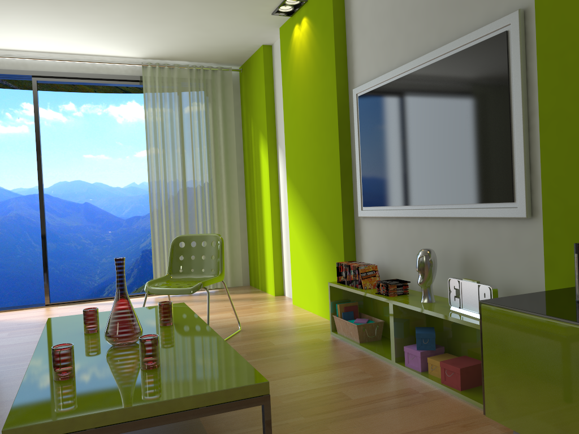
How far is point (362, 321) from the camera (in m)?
3.395
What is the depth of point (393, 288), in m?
3.026
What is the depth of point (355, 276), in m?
3.370
